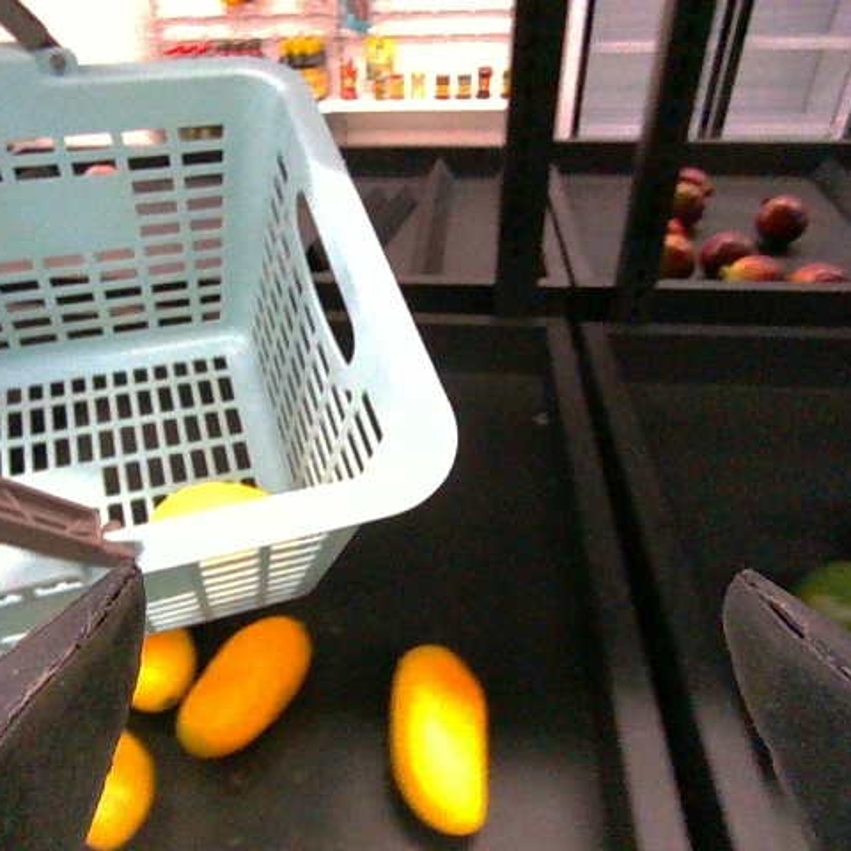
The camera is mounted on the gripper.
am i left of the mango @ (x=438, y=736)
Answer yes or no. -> yes
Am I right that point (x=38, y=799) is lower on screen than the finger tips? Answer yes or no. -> yes
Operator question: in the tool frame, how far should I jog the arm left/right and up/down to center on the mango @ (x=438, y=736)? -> 1.1 inches to the right and 11.9 inches down
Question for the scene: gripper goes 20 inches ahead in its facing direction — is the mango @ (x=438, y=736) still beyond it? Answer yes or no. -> no
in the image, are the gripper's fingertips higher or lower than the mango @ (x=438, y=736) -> higher
